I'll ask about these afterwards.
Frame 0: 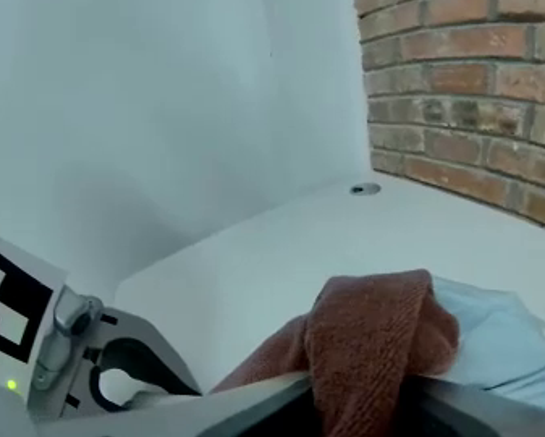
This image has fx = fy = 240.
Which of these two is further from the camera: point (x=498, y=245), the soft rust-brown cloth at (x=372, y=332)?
point (x=498, y=245)

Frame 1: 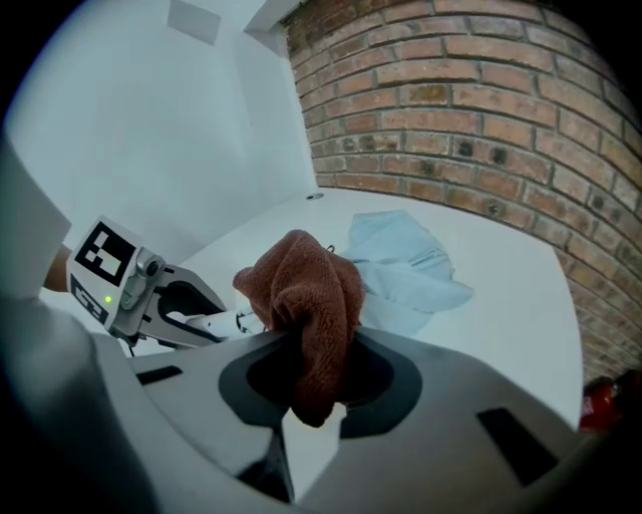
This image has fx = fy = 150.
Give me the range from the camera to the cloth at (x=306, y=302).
0.086 m

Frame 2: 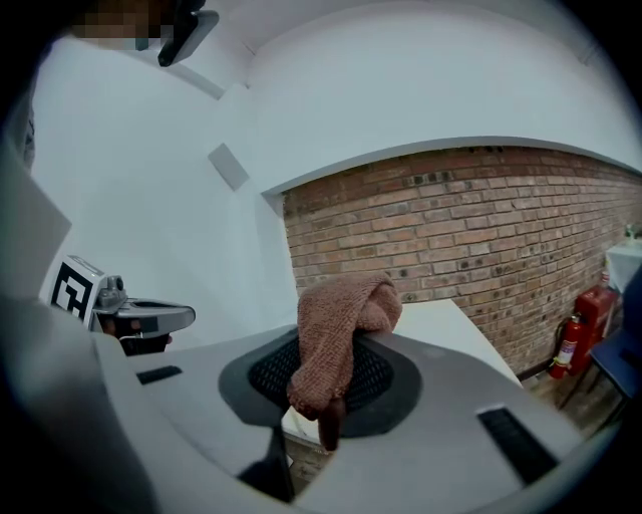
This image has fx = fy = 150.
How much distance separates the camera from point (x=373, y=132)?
0.529 m

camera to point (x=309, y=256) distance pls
0.848 m

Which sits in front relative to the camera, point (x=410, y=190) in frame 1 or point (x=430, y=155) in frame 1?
point (x=430, y=155) in frame 1

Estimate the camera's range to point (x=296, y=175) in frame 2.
0.678 m

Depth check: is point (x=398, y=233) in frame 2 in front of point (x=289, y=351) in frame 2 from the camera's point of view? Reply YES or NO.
NO

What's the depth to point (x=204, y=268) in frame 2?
0.579 m

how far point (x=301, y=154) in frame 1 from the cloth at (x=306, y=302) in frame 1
0.619 m

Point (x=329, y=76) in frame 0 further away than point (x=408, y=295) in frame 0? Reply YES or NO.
YES

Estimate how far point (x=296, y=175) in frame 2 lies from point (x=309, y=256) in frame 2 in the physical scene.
0.429 m

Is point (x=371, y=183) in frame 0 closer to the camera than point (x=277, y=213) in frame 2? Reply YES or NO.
YES

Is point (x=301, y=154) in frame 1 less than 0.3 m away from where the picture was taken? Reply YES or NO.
NO

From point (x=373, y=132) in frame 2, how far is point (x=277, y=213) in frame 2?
0.654 m

